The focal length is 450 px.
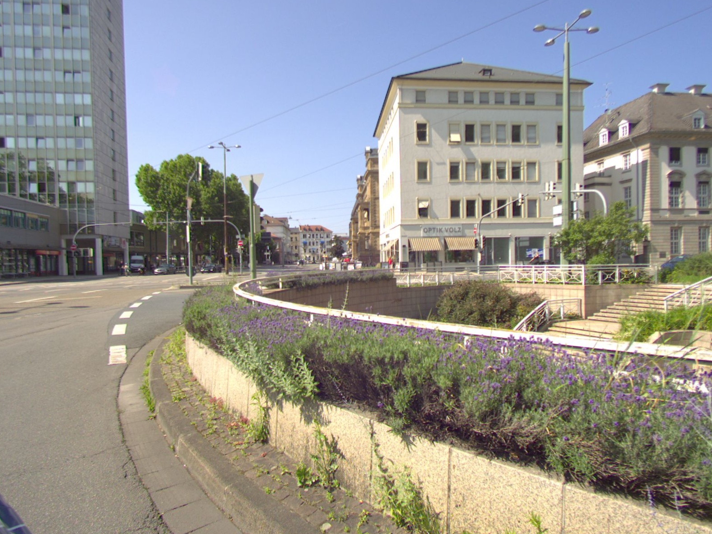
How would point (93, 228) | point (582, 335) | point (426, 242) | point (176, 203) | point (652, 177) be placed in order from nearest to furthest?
point (582, 335), point (426, 242), point (652, 177), point (93, 228), point (176, 203)

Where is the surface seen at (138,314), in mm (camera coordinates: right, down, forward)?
(-6338, 1357, 12827)

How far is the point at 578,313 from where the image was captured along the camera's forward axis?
2092 cm

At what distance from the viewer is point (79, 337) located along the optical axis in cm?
902

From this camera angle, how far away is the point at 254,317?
4432 mm

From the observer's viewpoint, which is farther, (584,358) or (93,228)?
(93,228)

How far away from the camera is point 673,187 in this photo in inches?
1924

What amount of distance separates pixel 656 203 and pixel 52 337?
55.0m

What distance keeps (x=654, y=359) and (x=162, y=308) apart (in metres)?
16.8

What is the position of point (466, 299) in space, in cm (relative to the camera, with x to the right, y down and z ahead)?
(502, 144, 2061)

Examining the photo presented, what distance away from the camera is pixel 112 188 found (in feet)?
203

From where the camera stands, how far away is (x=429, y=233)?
146 feet

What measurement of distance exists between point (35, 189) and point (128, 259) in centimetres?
1626

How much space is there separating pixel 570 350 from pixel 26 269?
56694 mm

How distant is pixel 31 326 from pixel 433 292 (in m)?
16.6

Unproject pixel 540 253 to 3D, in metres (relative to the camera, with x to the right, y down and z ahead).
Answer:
(18.71, -1.38, 46.43)

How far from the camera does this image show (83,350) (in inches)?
302

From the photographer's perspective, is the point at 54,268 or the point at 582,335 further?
the point at 54,268

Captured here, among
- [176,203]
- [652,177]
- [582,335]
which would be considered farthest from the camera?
[176,203]

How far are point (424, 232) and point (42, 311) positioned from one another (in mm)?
35259

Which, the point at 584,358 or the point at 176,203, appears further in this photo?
the point at 176,203

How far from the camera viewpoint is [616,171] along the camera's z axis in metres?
52.9

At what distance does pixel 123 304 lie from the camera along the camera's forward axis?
632 inches
